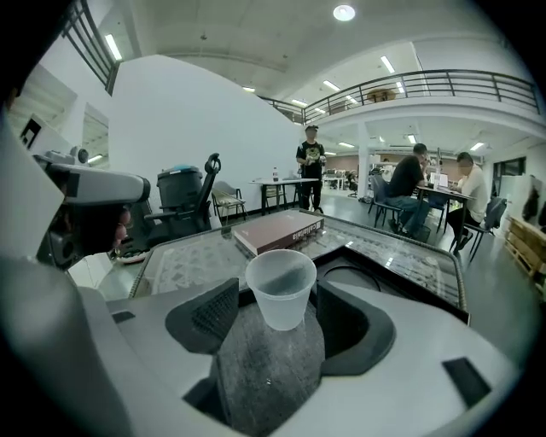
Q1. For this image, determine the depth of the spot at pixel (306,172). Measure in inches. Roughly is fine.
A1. 81 in

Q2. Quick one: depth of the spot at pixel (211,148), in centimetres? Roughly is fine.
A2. 189 cm

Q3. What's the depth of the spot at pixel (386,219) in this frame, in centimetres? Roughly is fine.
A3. 187 cm

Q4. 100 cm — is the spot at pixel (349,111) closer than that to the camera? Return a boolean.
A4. false

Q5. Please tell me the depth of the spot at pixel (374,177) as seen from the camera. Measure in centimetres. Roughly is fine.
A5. 151 cm

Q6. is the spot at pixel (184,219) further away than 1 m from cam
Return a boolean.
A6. true

